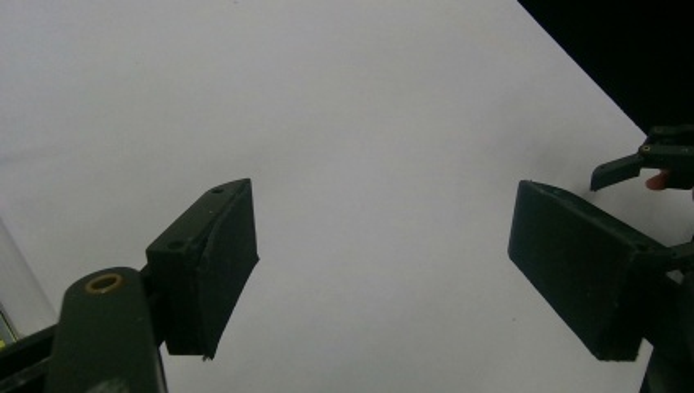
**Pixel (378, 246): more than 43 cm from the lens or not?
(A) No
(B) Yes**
A

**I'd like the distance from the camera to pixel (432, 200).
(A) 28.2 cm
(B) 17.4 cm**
A

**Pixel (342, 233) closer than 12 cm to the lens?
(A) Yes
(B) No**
B

